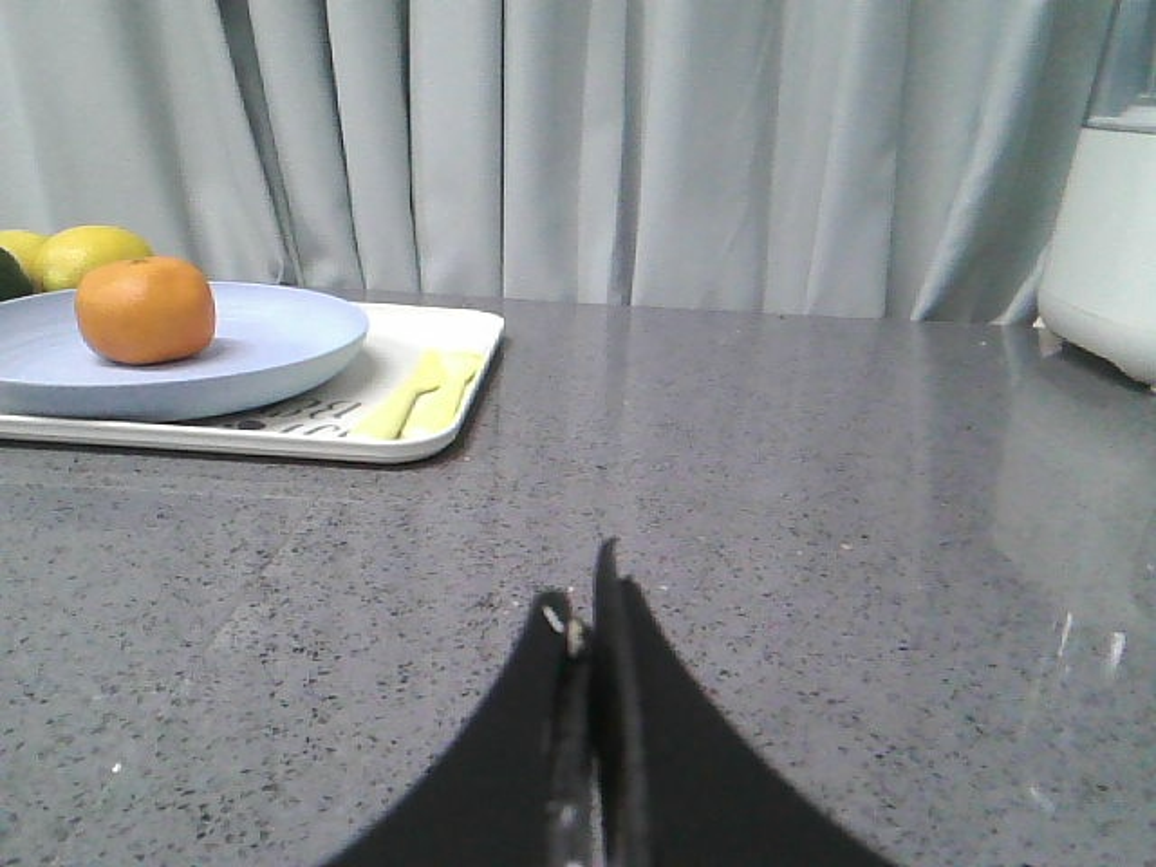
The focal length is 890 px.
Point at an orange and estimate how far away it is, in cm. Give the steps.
Position in the image: (147, 311)
Opposite edges: (137, 259), (153, 361)
Size in the image = sqrt((153 - 137)^2 + (361 - 259)^2) = 103 px
Real size: about 5.8 cm
Distance = focal length * real size / size in the image = 890 * 5.8 / 103 = 50.1 cm
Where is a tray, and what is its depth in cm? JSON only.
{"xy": [307, 425], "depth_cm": 46.0}
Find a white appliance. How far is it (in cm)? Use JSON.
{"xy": [1097, 289], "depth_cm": 60.0}
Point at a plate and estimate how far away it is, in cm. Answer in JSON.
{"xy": [286, 338], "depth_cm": 57.8}
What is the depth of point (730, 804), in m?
0.068
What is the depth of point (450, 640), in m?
0.295
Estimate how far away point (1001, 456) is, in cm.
48.1
